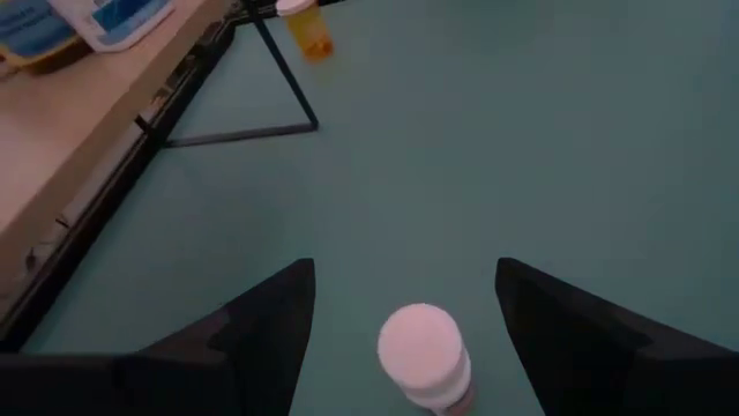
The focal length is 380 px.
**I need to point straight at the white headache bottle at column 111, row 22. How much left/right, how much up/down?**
Left 6.5 in, up 3.4 in.

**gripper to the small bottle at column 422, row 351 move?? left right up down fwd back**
Right 0.3 in, down 1.6 in, forward 0.6 in.

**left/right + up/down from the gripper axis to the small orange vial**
Left 3.1 in, up 3.9 in.

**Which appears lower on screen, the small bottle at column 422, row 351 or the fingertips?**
The small bottle at column 422, row 351.

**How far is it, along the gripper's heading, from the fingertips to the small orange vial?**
14.4 in.

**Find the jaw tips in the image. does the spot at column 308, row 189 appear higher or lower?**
Higher.

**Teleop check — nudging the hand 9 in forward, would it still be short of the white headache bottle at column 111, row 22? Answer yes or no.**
No.

